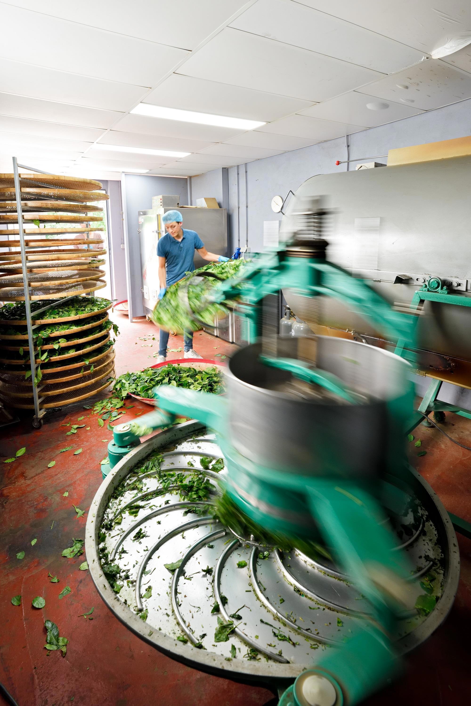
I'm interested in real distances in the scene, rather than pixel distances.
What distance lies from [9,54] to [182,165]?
5.05 metres

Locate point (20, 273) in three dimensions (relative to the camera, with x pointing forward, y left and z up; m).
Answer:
(4.18, 2.24, 0.83)

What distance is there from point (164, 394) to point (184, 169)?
7.98 metres

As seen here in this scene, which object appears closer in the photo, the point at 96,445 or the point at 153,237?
the point at 96,445

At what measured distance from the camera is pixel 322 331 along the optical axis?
4352mm

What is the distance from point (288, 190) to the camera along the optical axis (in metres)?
6.49

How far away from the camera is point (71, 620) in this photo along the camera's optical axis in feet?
6.87

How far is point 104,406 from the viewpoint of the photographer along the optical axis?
443 cm

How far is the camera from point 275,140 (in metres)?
5.51

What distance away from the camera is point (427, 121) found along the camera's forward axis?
4223mm

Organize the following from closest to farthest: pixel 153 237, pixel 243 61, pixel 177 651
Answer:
pixel 177 651 → pixel 243 61 → pixel 153 237

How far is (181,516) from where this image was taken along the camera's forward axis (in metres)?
1.49

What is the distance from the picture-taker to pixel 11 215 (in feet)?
12.2

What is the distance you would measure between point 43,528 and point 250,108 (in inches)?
166

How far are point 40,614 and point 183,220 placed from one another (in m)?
6.26

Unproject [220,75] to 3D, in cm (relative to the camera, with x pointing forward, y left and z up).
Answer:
(332, 13, 229)

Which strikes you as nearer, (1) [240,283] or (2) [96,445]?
(1) [240,283]

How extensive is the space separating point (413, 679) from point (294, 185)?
605 cm

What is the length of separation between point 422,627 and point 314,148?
238 inches

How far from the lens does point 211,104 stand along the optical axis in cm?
405

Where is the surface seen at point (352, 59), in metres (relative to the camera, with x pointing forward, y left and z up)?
(3.00, -0.87, 2.18)

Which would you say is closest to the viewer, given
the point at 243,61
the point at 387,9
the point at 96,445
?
the point at 387,9

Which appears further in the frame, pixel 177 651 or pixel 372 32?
pixel 372 32
